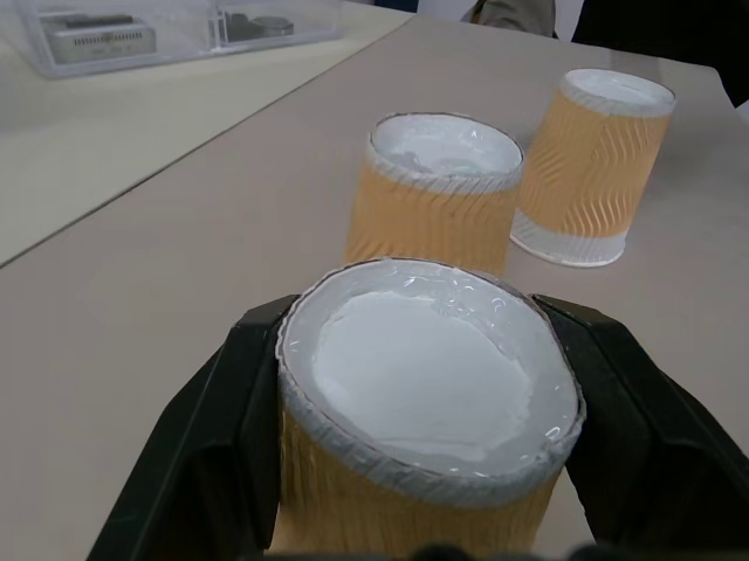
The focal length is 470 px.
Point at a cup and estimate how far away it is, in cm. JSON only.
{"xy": [597, 143], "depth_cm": 21.8}
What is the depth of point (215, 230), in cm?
25.9
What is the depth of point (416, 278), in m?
0.088
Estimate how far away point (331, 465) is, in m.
0.065
